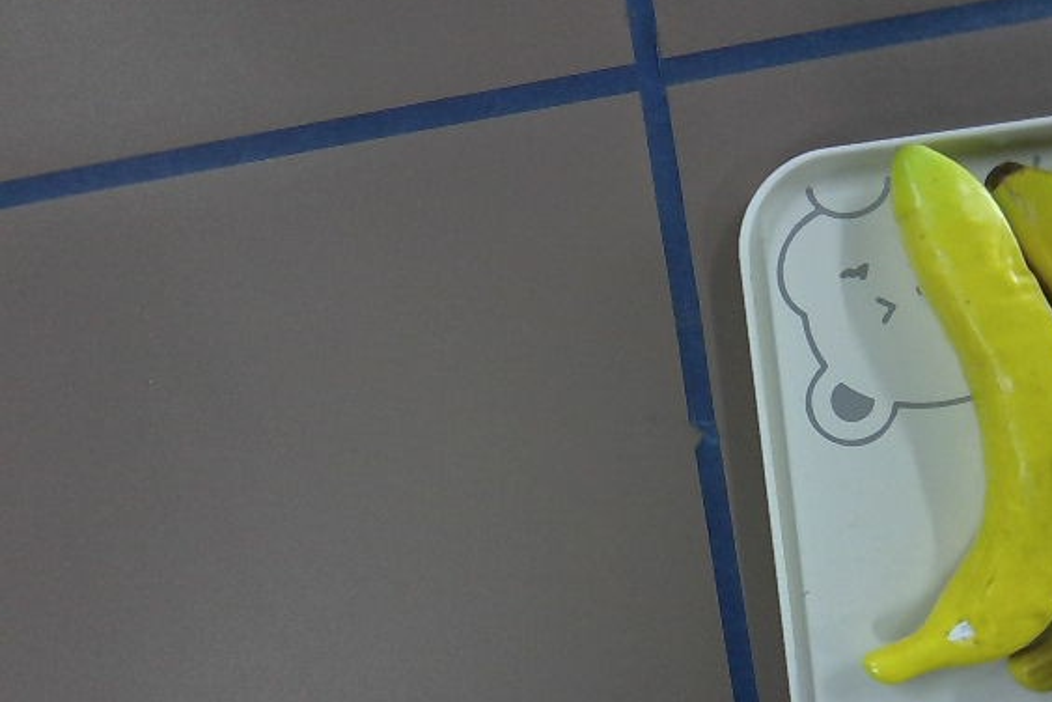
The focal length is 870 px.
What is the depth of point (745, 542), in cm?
34.6
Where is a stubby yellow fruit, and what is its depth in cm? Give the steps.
Location: (1013, 579)
Endpoints: (977, 661), (1001, 217)
Apparent size = sqrt((1001 - 977)^2 + (661 - 217)^2) = 445 px
Actual size: about 16.1 cm
Distance from the camera = focal length * actual size / apparent size = 870 * 16.1 / 445 = 31.5 cm
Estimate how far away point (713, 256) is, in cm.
33.2
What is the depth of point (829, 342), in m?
0.333
